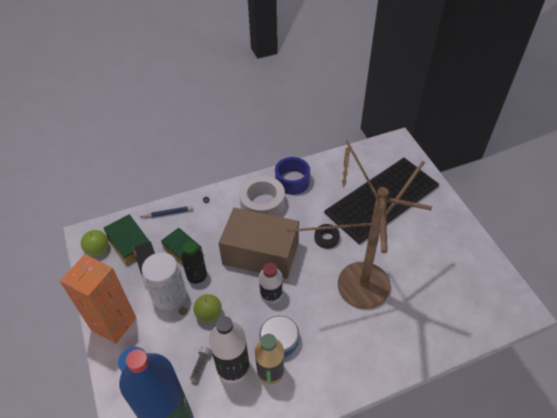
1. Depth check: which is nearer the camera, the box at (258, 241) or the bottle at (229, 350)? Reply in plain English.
The bottle is nearer.
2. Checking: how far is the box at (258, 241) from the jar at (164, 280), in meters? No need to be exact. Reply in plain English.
Around 0.2m.
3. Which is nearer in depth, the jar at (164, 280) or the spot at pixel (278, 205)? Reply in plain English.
The jar at (164, 280) is nearer the lens.
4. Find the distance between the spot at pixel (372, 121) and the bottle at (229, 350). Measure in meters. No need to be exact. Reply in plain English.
It's about 1.6m.
